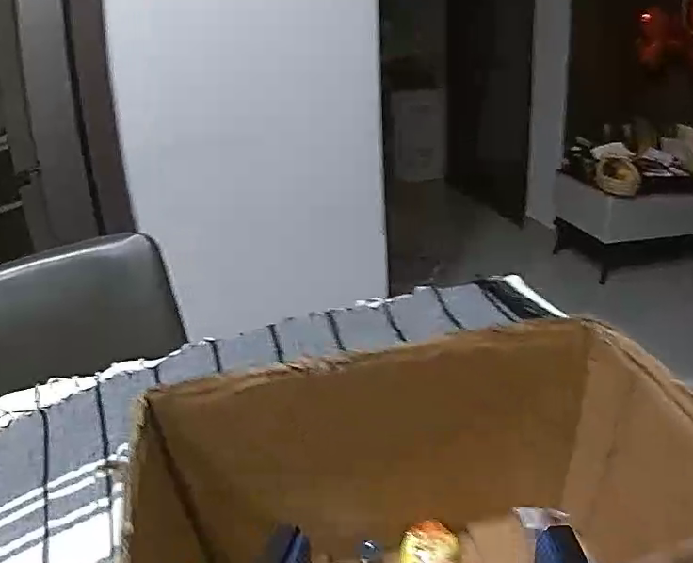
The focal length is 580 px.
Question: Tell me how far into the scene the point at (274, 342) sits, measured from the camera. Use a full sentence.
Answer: The range from the camera to the point at (274, 342) is 58 centimeters.

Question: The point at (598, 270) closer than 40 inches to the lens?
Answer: No.

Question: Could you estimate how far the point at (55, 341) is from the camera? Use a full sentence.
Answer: The point at (55, 341) appears at a camera distance of 58 centimeters.

